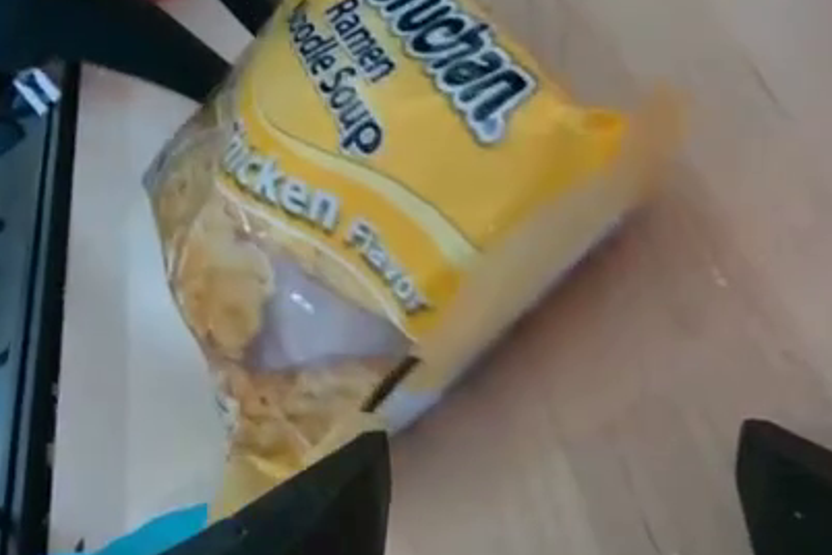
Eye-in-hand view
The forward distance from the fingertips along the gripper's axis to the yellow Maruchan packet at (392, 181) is 1.0 inches.
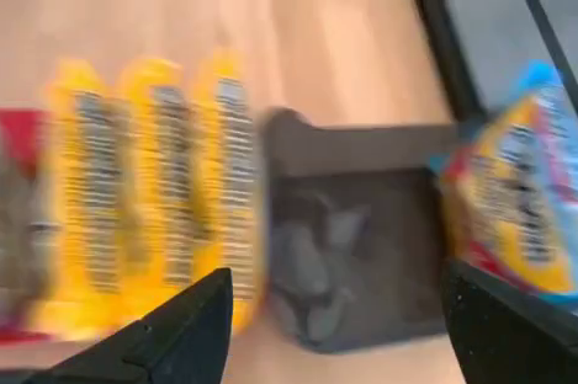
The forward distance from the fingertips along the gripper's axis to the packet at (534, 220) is 4.4 inches.
